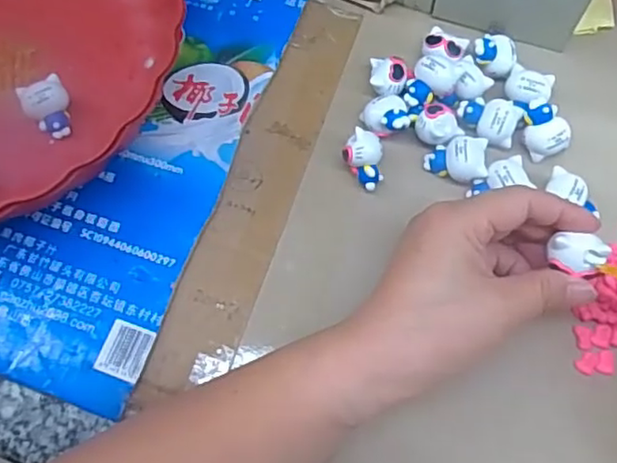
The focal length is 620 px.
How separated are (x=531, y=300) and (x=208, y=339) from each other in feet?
0.521

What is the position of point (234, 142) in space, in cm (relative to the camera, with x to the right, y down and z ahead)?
(-4.4, -5.4, 36.3)

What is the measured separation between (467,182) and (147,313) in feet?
0.616

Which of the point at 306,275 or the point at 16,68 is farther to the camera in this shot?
the point at 16,68

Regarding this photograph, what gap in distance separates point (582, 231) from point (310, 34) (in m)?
0.207

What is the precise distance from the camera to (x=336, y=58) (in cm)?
39.0

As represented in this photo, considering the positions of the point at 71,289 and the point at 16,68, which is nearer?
the point at 71,289

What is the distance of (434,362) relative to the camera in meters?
0.268

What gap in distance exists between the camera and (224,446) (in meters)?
0.265

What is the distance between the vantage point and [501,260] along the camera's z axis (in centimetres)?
32.7

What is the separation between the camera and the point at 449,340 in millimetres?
270

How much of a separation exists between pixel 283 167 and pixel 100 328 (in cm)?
13.3

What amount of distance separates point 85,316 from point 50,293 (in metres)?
0.025

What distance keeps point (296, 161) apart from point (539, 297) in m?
0.153

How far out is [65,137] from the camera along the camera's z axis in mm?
357

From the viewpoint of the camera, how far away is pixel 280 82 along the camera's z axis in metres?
0.382

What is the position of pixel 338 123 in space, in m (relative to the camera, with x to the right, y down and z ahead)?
(0.018, -0.067, 0.371)

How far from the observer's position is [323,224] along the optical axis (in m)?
0.347

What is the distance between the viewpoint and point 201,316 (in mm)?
332

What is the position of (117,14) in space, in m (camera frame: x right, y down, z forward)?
(-0.124, -0.142, 0.386)
